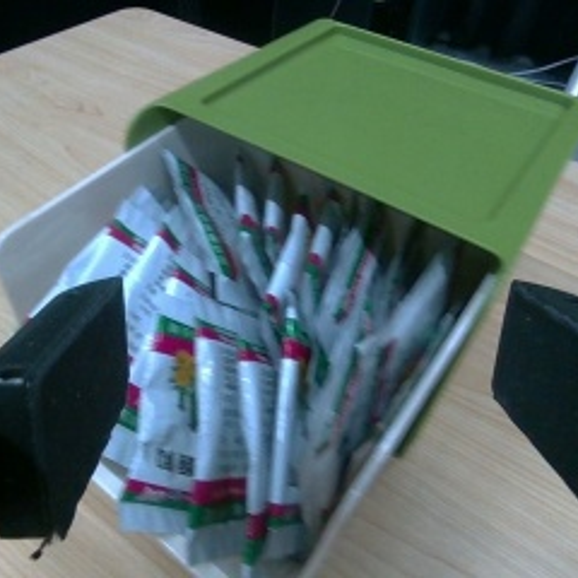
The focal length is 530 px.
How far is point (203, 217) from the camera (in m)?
0.200
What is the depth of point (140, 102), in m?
0.468
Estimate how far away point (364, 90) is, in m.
0.226
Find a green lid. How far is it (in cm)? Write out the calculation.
Location: (439, 136)
Opposite edges: (208, 74), (550, 185)
Size in pixels = sqrt((550 - 208)**2 + (185 - 74)**2) = 360 px
Physical size ~ 13.9 cm
Distance = focal length * physical size / size in pixels = 530 * 13.9 / 360 = 20.5 cm
